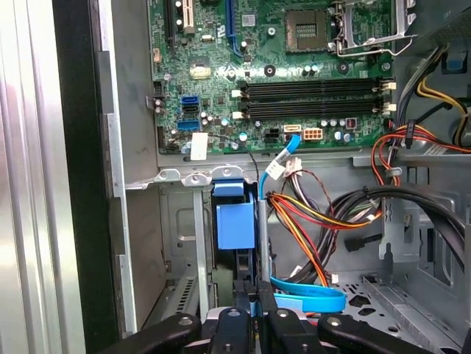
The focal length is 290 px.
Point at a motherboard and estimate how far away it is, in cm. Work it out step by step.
Position in the image: (251, 73)
Opposite edges: (152, 77), (392, 73)
Span in pixels = √((392 - 152)² + (77 - 73)²) = 240 px
Real span ≈ 24.6 cm
Depth = focal length · real span / span in pixels = 290 · 24.6 / 240 = 29.7 cm
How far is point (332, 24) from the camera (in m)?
0.29
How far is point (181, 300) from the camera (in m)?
0.27
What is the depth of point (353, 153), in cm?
31.3
